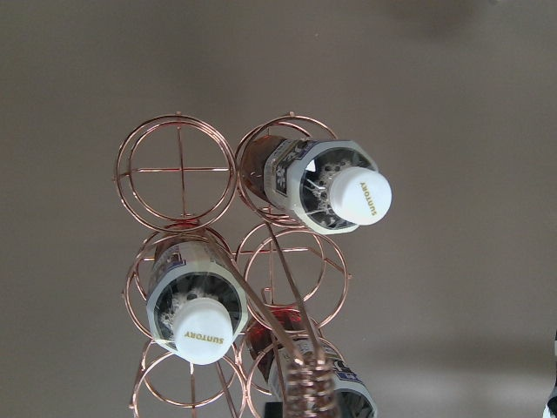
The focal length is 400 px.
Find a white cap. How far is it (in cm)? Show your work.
Location: (362, 193)
Opposite edges: (329, 195), (391, 195)
Span in the image = 391 − 329 = 62 px
True span ≈ 3.7 cm
Depth = focal length × true span ÷ span in the image = 400 × 3.7 ÷ 62 = 23.9 cm
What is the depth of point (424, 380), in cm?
62.9
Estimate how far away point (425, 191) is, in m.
0.59
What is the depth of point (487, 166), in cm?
60.1
